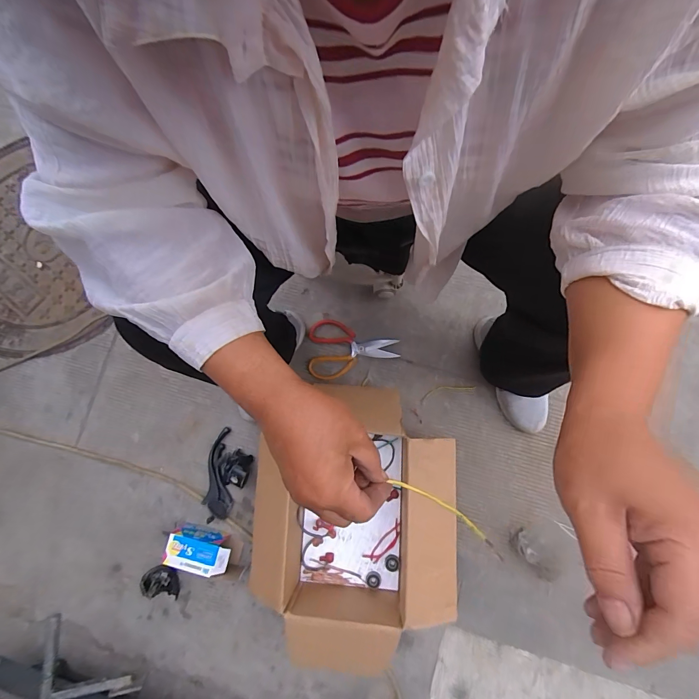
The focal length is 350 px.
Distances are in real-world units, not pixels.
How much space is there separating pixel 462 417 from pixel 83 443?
838 mm

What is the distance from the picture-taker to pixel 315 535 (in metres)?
0.708

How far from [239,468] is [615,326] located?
0.691 m

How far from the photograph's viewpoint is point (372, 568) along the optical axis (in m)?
0.712

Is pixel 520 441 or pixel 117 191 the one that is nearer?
pixel 117 191

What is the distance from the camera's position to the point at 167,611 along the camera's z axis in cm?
74.3

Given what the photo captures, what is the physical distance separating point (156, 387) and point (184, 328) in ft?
2.050

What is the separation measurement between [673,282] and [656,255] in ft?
0.069

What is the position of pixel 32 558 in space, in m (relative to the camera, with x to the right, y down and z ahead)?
(-0.690, 0.455, 0.768)

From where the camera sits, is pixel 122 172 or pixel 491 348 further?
pixel 491 348

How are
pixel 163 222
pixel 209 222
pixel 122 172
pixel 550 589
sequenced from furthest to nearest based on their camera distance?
pixel 550 589
pixel 209 222
pixel 163 222
pixel 122 172

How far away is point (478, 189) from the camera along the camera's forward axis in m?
0.296

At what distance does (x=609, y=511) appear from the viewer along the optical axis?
19.4cm

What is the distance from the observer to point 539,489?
2.345ft

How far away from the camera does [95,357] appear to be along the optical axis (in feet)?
2.667

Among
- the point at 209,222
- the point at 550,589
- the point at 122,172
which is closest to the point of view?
the point at 122,172

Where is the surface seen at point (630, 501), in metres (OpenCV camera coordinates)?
(0.150, 0.081, 0.188)

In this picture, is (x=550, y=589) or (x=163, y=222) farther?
(x=550, y=589)

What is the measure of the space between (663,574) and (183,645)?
89.1 cm

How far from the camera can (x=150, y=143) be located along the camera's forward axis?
22.3 centimetres

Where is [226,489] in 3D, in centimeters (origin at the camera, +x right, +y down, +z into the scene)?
(-26.5, 29.9, 75.7)

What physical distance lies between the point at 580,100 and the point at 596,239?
9.6cm

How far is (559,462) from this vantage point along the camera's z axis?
0.228m
